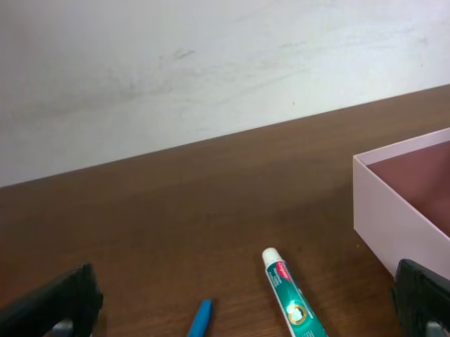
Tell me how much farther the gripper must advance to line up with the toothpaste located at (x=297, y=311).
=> 3.9 in.
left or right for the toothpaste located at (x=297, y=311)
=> Right.
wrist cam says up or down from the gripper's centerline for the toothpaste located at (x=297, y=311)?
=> Down.
